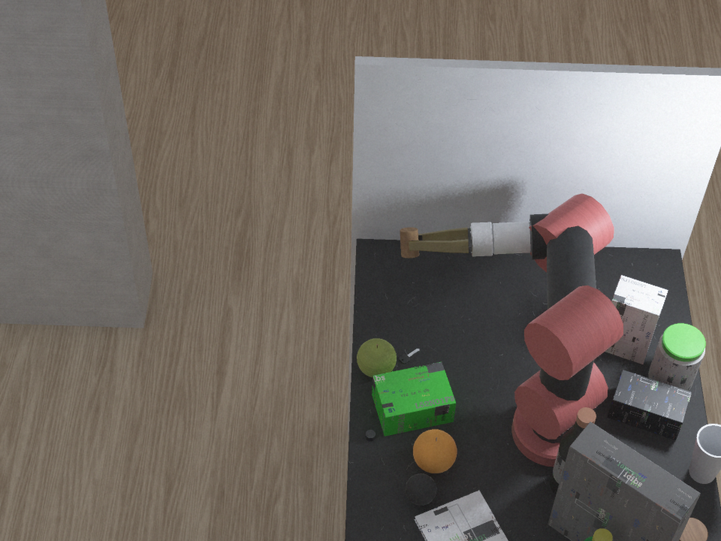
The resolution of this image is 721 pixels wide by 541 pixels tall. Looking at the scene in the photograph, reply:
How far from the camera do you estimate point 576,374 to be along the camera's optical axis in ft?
7.091

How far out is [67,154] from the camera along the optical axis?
114.98 inches

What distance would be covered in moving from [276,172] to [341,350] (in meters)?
0.649

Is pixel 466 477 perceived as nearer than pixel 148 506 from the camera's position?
Yes

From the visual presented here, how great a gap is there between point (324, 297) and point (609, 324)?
58.80 inches

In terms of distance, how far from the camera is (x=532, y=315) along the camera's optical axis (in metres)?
2.543

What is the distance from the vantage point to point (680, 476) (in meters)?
2.331

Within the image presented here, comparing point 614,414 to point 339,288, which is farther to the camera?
point 339,288

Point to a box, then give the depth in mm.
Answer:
[636, 317], 2381 mm

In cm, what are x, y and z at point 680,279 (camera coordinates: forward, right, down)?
(260.3, 63.3, 1.9)

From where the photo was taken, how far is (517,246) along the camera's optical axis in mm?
2389

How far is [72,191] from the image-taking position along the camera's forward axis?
302.0cm

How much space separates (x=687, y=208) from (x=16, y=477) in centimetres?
170.4

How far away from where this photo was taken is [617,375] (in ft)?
8.073

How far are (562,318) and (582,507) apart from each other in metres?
0.320

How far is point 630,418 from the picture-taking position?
2378 mm

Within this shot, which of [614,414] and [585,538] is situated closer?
[585,538]

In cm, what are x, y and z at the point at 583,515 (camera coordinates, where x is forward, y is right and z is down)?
(216.6, 36.8, 40.3)
